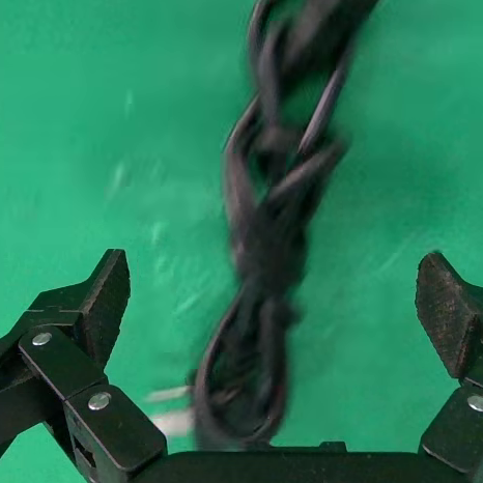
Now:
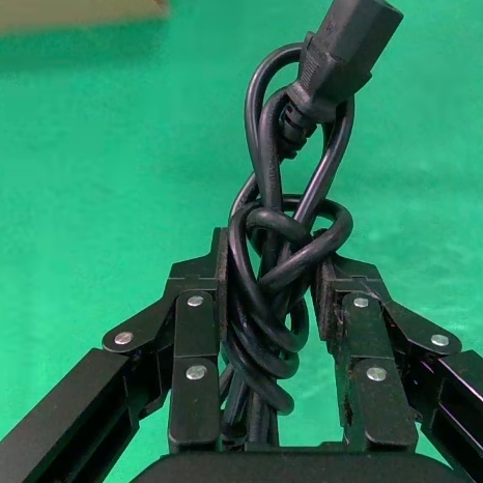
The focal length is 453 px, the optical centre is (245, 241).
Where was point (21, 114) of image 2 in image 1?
out of view
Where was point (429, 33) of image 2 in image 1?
out of view
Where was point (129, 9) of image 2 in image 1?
out of view
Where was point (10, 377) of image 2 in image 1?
out of view
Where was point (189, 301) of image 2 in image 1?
on the gripper
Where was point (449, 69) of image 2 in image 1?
out of view
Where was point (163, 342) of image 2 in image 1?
on the gripper
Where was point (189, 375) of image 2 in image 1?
on the gripper
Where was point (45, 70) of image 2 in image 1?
out of view
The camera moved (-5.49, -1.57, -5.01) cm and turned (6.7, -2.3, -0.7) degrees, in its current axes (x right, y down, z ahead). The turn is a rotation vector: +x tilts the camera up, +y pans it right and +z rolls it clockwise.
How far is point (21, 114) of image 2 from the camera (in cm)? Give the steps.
In image 1: out of view, so can't triangulate
Estimated depth ≈ 27.3 cm
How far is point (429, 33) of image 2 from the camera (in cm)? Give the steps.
In image 1: out of view, so can't triangulate
Estimated depth ≈ 23.5 cm
